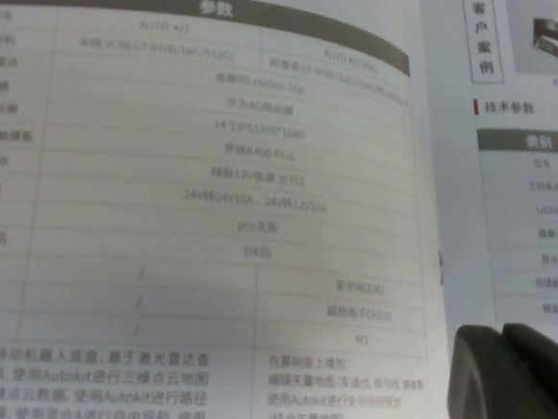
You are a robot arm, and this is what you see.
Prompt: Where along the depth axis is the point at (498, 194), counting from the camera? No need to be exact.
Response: around 18cm

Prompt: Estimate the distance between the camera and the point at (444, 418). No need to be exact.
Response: around 15cm

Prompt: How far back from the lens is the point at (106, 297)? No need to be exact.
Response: around 14cm

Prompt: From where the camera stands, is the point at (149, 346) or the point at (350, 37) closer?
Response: the point at (149, 346)

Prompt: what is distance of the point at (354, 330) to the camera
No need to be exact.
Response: around 15cm

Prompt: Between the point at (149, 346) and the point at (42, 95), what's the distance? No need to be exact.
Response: around 7cm

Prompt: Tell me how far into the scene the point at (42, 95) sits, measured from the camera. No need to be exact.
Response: around 15cm

